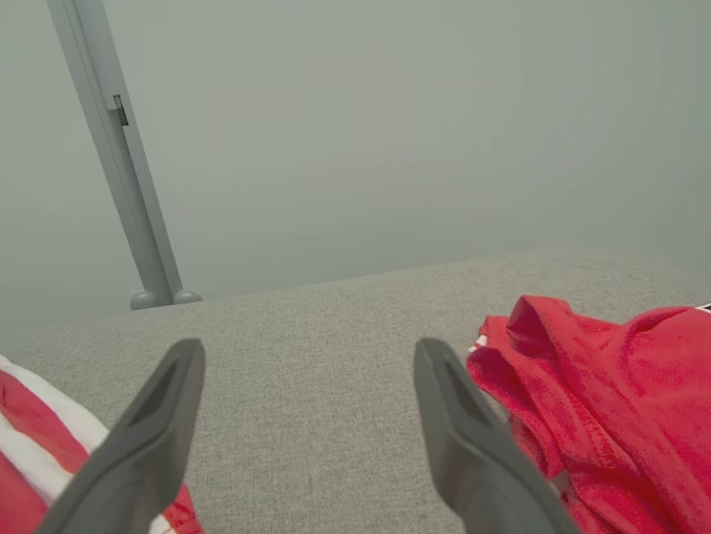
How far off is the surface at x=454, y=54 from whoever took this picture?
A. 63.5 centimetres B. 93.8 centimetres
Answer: A.
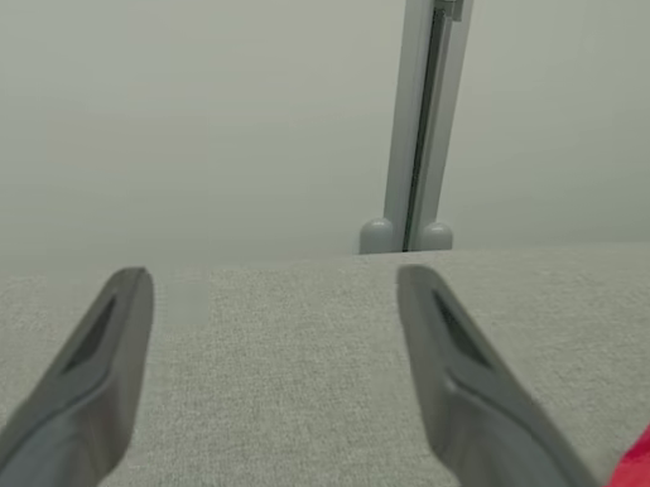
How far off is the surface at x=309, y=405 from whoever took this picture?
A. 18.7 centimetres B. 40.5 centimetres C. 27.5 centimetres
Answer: C.
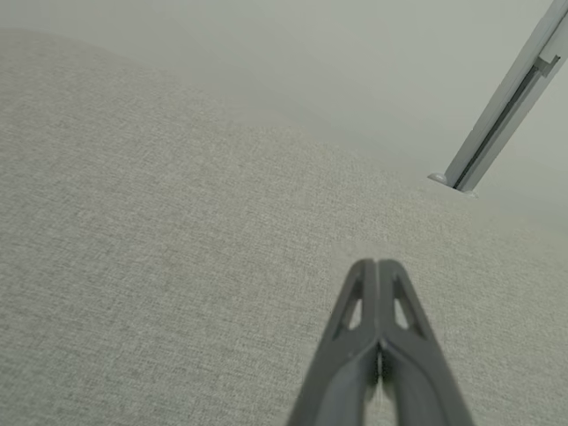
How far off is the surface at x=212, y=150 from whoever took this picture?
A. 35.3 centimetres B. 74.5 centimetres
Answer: A.
